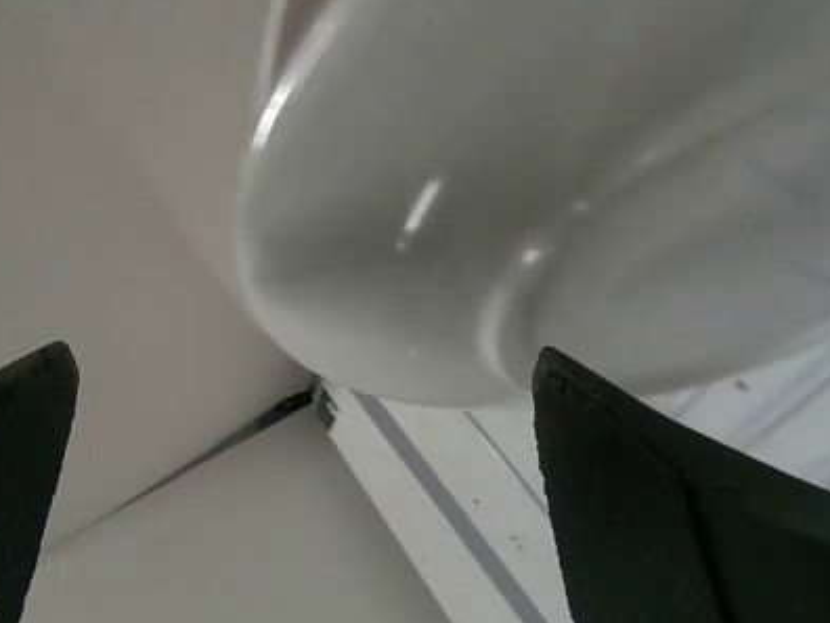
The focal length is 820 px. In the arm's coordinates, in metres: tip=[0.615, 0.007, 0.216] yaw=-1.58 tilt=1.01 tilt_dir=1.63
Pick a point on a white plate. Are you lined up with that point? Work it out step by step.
White plate: at (652, 103)
Spot straight below the gripper: (398, 313)
Offset right in the image ≈ 0.011 m
Offset up in the image ≈ 0.043 m
Image right, in the arm's axes = (cos(yaw), sin(yaw)) = (cos(-1.58), sin(-1.58)) = (-0.009, -1.000)
Image up, in the arm's axes = (-sin(yaw), cos(yaw)) = (1.000, -0.009)
Move = offset right × image right + offset up × image up = 0.011 × (-0.009, -1.000) + 0.043 × (1.000, -0.009) = (0.043, -0.011) m
New position = tip + move = (0.615, 0.007) + (0.043, -0.011) = (0.658, -0.004) m
Length of the move = √(0.043² + (-0.011)²) = 0.044 m
Lined up (within 0.02 m)? 0.044 ≥ 0.02, so no
